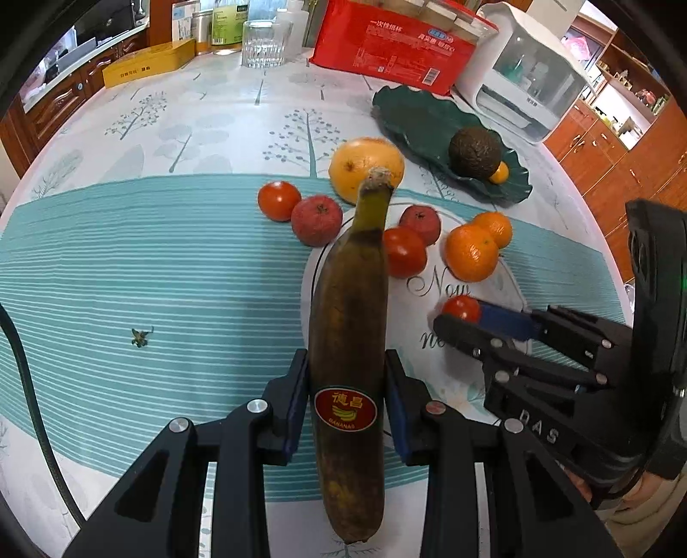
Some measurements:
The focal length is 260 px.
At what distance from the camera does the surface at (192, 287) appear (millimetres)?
147 mm
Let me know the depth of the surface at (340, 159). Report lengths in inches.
7 in
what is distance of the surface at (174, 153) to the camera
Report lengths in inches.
7 in
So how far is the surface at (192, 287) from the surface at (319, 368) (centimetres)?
10 cm
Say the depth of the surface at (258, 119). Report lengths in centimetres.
23 cm
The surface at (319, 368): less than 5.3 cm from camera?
no
